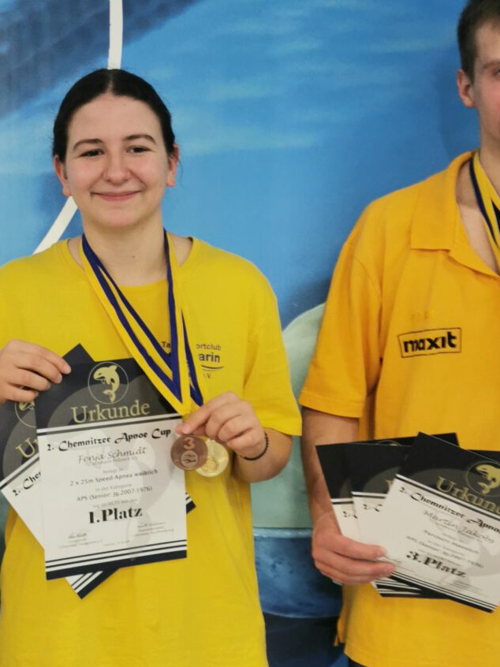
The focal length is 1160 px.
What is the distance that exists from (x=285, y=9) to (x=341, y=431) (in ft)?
2.94

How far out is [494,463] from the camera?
1965 mm

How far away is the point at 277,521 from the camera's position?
2.55 m

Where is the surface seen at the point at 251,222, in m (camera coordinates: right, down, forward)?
(0.00, -0.23, 2.48)

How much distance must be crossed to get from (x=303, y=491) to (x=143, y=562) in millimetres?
717

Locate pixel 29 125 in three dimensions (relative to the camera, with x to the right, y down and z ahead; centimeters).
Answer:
(-45, -42, 236)

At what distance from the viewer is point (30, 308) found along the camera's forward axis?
1923mm

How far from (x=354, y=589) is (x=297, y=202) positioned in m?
0.82

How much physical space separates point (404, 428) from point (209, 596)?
1.54ft

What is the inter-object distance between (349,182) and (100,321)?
2.61 feet

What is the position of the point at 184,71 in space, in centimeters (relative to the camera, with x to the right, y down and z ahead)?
(-14, -54, 241)

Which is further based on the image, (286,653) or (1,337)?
(286,653)

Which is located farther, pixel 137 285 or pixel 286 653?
pixel 286 653

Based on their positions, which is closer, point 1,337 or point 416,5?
point 1,337

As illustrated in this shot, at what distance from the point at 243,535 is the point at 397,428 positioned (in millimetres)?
348

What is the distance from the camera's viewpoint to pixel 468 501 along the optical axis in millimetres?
1993

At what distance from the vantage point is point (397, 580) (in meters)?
2.07

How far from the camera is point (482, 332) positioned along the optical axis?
6.83 feet

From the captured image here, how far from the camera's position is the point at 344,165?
2.50 meters

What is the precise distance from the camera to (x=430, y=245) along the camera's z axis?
2.09m

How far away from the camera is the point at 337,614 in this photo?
2.60m
